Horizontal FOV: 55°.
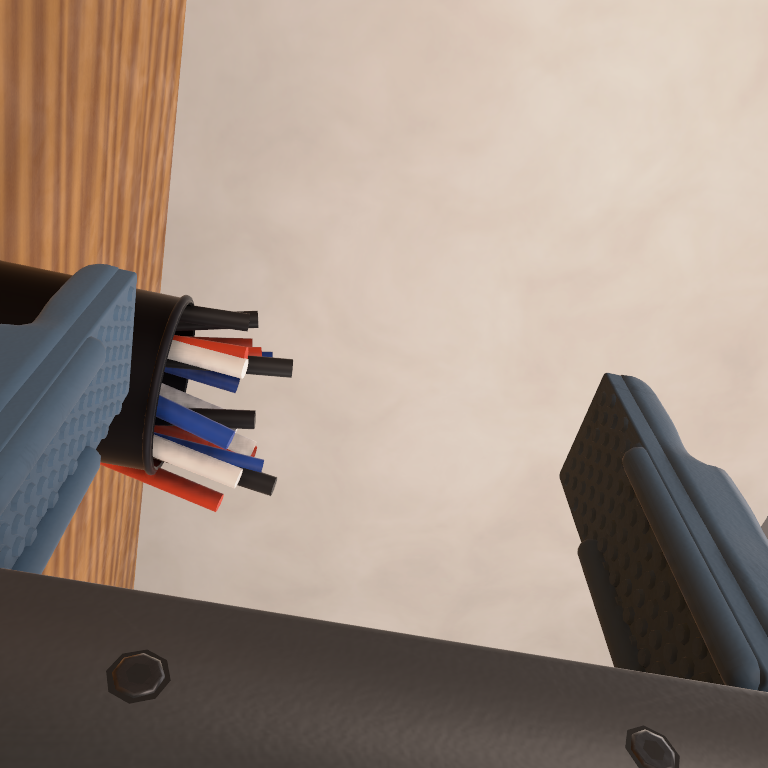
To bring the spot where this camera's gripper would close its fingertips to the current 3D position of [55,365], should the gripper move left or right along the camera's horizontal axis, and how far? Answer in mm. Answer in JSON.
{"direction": "left", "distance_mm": 44}

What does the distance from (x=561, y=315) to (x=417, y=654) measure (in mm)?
2049

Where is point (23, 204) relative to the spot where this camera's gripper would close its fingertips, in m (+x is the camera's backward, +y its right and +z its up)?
(-0.372, -0.253, 0.127)

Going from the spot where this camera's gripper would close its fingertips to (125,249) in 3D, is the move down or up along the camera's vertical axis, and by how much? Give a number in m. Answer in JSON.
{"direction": "up", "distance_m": 0.151}

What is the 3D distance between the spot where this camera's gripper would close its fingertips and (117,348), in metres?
0.049

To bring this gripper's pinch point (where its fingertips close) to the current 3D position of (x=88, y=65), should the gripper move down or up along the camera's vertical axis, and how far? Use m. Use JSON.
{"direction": "up", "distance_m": 0.259}

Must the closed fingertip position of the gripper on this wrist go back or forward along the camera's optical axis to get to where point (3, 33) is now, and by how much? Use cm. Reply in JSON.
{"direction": "forward", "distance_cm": 29.2}

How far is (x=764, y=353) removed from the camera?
2.112 metres

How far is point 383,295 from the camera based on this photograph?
200.7 centimetres

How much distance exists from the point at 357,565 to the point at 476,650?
2.517 meters

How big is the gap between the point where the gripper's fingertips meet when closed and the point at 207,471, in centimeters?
28.7

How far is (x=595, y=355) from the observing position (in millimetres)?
2109

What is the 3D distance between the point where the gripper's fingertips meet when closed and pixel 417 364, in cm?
196.7

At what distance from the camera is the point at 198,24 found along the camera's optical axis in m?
1.666

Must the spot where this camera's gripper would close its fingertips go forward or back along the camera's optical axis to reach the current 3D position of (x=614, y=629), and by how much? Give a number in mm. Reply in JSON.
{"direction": "back", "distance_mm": 32}

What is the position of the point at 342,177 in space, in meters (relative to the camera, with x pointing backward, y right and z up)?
(-1.844, -0.104, 0.517)

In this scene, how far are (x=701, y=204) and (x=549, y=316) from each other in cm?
47.4

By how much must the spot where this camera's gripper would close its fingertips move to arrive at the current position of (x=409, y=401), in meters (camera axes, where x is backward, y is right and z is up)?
(-2.027, 0.079, -0.052)

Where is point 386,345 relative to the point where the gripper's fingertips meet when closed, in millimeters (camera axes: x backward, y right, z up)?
(-1931, 11, 108)

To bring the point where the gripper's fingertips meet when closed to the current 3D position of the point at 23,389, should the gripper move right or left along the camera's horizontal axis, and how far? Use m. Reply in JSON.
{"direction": "left", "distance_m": 0.046}
